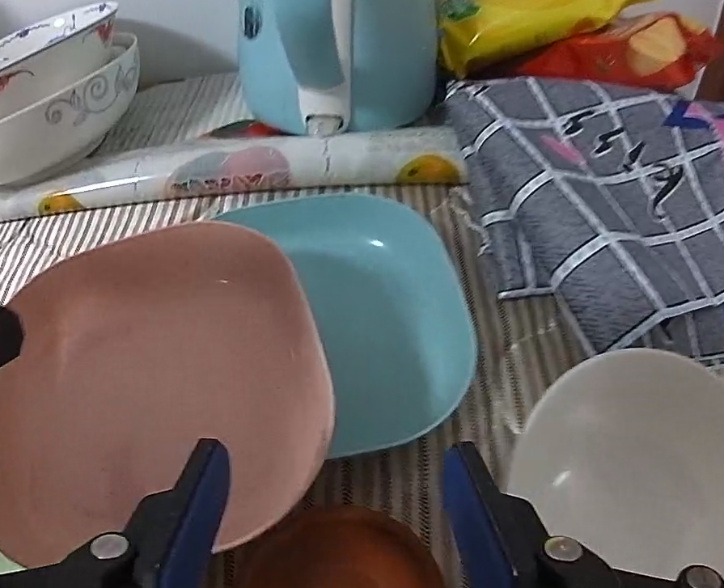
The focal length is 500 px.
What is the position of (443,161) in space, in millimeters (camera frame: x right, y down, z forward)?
(49, -80, 290)

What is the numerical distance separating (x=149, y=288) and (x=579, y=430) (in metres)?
0.188

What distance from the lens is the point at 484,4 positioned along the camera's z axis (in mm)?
320

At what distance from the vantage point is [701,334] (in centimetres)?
22.9

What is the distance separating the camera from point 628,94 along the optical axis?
257 mm

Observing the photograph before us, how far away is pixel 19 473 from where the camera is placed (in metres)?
0.149

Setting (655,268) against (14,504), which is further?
(655,268)

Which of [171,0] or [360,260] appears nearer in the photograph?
[360,260]

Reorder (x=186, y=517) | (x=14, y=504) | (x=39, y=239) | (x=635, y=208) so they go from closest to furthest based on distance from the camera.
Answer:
(x=186, y=517)
(x=14, y=504)
(x=635, y=208)
(x=39, y=239)

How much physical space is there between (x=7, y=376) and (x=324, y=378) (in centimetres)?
13.7

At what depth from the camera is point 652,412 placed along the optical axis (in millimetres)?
170

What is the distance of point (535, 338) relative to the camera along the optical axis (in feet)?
0.790

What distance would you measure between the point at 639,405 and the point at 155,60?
1.565 feet

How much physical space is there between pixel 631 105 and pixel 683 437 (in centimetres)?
19.4

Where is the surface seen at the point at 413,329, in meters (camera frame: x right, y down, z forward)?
(0.024, 0.017, 0.234)

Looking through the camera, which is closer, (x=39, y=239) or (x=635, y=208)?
(x=635, y=208)

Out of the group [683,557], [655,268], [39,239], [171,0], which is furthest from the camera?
[171,0]

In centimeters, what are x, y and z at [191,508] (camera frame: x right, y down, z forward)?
(-3.2, 4.1, 8.5)

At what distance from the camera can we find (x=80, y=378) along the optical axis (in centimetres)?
19.0

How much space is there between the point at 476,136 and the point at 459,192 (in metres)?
0.059

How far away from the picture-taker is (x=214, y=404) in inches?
7.30

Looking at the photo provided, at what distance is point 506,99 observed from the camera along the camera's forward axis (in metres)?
0.258

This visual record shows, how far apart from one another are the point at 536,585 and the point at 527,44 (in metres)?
0.357
